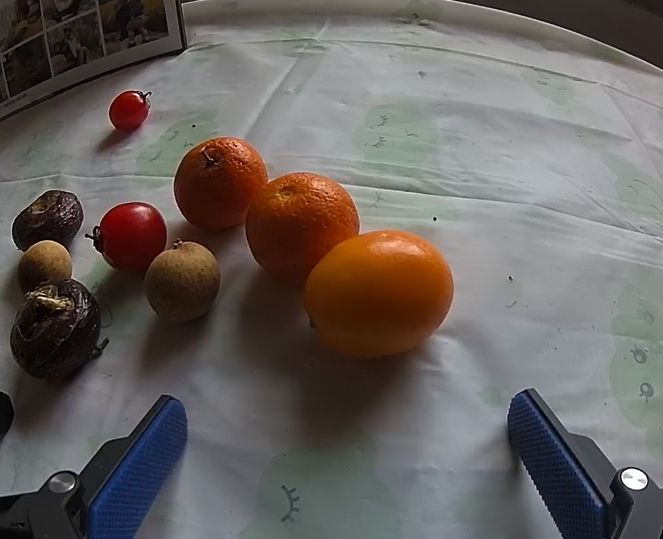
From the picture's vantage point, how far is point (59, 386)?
0.119 meters

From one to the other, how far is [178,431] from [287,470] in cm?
3.4

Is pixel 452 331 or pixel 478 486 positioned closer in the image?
pixel 478 486

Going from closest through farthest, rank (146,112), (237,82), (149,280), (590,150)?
(149,280) < (590,150) < (146,112) < (237,82)

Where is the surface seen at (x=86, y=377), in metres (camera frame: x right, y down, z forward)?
(-0.091, 0.039, 0.121)

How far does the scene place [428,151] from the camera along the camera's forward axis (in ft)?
0.622

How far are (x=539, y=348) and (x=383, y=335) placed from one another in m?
0.060

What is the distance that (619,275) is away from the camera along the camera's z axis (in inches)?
5.35

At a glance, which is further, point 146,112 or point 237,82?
point 237,82

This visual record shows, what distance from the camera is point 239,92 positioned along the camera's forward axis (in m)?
0.241

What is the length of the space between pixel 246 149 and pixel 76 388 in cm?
11.3

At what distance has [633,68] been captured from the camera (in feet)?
0.975

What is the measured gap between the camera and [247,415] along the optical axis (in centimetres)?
11.2

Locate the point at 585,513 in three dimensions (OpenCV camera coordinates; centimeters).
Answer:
(5.2, 5.0, 5.7)

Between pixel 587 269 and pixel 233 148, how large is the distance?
0.152 m

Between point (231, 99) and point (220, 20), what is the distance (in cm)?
20.5

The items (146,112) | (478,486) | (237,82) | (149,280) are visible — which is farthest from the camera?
(237,82)

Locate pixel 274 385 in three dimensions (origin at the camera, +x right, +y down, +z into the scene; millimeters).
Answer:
(-18, 36, 118)

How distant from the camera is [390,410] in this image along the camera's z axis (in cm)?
11.1

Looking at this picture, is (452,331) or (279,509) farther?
(452,331)

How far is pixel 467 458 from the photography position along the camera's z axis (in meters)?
0.100

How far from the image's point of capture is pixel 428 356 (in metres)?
0.121

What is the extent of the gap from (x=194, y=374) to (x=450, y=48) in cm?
31.0
